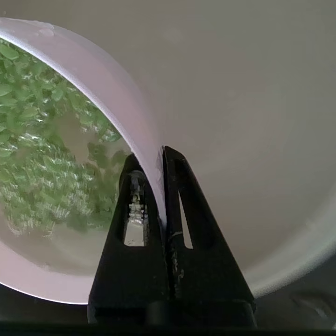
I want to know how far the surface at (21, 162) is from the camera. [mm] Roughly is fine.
164mm.
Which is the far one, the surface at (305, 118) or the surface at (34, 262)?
The surface at (305, 118).
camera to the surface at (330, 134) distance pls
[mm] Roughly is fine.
290mm.
